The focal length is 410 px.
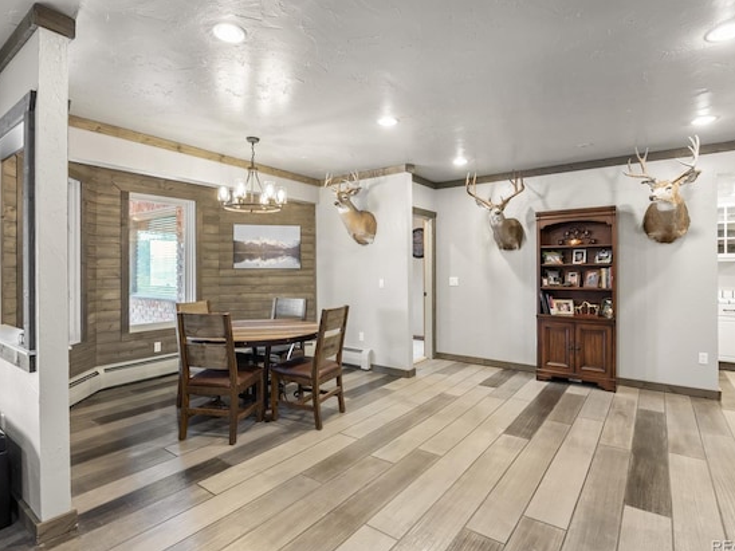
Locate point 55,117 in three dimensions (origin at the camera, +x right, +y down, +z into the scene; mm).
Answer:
(-1544, -784, 2022)

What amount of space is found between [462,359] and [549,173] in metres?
2.75

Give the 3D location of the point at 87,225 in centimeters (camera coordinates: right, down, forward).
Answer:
(-277, -49, 405)

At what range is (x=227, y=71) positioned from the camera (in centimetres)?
269

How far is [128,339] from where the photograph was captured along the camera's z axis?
14.8 feet

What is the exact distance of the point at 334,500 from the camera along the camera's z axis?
7.73 ft

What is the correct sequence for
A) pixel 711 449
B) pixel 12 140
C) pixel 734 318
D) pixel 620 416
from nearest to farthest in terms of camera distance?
pixel 12 140
pixel 711 449
pixel 620 416
pixel 734 318

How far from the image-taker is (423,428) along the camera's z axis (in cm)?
343

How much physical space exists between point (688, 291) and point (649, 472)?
2.55 meters

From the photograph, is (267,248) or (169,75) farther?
(267,248)

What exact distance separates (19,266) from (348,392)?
306 cm

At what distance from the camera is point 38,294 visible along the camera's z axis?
200 cm

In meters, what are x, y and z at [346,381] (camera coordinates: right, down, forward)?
(-0.25, 1.26, 4.87)

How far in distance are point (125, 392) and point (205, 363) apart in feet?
5.90

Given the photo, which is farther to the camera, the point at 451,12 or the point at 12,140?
the point at 12,140

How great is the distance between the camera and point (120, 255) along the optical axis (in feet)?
14.4

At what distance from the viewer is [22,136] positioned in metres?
2.32

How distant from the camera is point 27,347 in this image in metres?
2.05

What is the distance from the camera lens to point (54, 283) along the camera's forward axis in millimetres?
2051

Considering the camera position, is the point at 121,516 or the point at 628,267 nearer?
the point at 121,516

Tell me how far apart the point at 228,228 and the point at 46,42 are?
3.40 metres

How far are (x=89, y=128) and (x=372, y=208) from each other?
316 cm

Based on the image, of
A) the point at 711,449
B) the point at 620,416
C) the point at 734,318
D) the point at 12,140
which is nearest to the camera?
the point at 12,140
